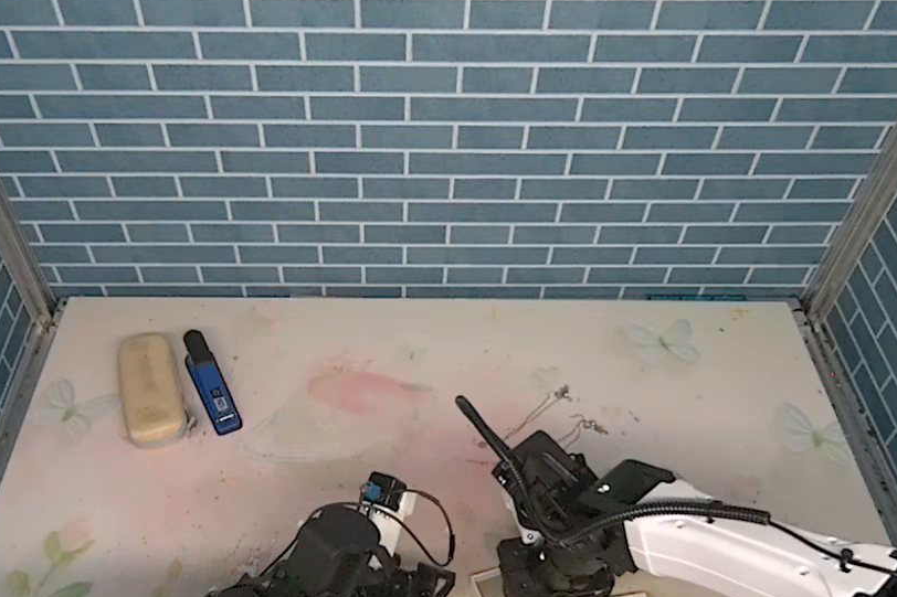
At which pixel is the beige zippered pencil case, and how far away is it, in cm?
(151, 396), 107.6 cm
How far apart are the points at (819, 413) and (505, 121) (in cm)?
58.8
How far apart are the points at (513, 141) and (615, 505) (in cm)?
58.9
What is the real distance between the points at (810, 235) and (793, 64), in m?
0.296
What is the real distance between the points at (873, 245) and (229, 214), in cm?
91.3
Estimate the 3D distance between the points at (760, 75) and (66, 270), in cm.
99.6
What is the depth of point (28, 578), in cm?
95.1
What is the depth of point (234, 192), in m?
1.122
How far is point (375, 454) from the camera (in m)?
1.056
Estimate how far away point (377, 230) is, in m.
1.171
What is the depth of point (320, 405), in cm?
112.0
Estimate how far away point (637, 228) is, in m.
1.172
